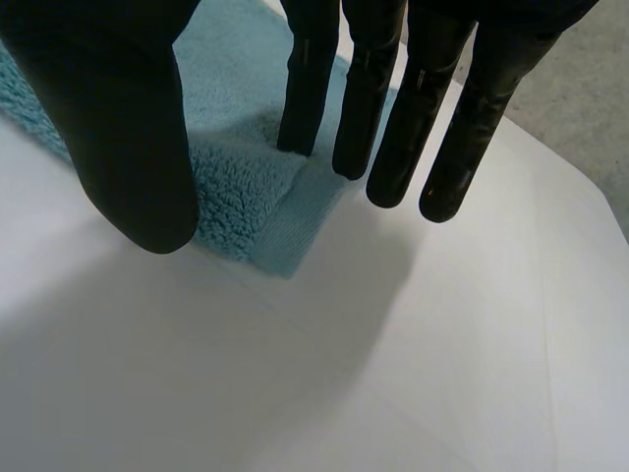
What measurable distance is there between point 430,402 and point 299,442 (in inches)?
2.00

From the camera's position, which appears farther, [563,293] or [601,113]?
[601,113]

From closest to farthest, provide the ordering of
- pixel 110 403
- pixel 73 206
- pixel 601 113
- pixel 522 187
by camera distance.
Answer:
pixel 110 403 → pixel 73 206 → pixel 522 187 → pixel 601 113

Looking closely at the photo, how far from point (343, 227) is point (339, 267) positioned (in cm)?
2.4

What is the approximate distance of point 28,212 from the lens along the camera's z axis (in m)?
0.104

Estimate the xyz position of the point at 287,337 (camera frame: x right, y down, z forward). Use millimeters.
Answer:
(-7, 31, 115)

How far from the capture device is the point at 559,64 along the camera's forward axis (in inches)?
19.65

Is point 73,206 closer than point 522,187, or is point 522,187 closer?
point 73,206

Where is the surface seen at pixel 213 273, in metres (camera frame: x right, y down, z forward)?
(-0.030, 0.013, 0.118)

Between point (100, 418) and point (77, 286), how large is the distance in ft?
0.110

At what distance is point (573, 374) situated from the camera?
0.591ft

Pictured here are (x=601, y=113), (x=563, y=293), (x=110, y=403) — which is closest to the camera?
(x=110, y=403)

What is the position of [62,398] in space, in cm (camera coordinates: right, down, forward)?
(-5.1, 3.4, 7.9)

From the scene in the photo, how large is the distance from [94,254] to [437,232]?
159mm

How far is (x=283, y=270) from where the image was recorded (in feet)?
0.431

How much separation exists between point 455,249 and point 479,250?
2.2 centimetres

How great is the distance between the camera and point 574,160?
54.2cm

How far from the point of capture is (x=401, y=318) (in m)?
0.145

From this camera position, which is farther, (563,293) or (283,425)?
(563,293)

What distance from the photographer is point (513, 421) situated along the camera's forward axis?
0.453 feet

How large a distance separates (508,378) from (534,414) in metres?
0.015

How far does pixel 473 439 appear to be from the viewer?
124 millimetres

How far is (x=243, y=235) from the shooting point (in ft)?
0.435
